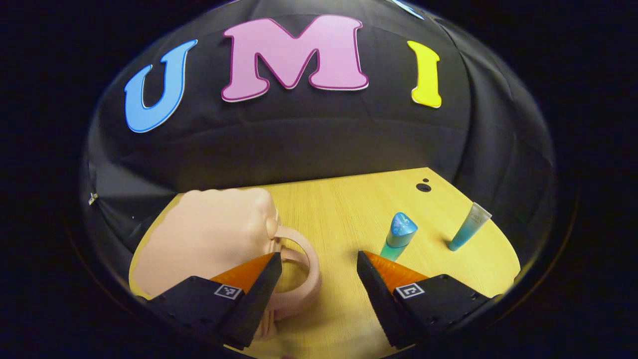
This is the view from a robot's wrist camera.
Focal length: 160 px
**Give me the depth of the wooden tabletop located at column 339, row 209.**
About 0.377 m.

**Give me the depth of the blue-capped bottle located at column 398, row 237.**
About 0.179 m.

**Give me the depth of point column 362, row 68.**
About 0.298 m.

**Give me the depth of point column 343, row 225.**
About 0.333 m.

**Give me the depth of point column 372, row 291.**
About 0.089 m.

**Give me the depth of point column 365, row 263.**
About 0.119 m.

